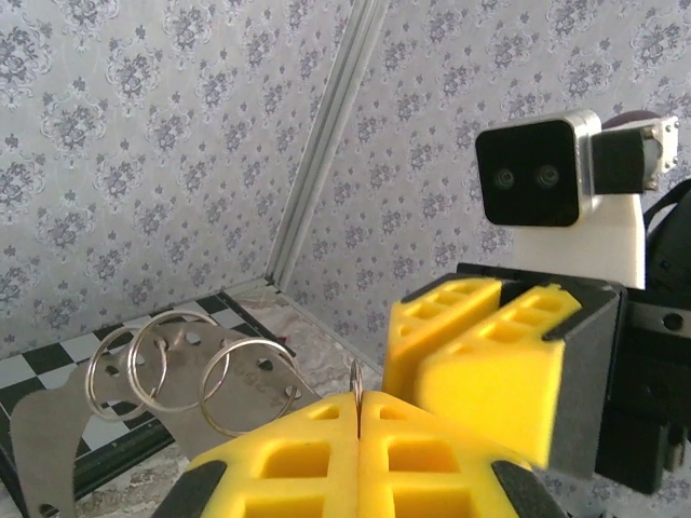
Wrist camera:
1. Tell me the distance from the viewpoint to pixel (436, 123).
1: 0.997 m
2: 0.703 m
2: 0.703 m
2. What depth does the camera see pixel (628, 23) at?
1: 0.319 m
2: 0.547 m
2: 0.547 m
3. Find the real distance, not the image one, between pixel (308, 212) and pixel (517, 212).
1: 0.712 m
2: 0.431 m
1: 0.712 m
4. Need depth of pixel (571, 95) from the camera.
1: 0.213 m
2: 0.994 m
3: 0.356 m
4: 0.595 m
4: 0.595 m
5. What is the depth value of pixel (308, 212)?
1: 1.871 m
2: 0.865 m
2: 0.865 m
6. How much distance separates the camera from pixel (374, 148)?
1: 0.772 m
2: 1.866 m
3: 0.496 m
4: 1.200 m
1: 0.772 m
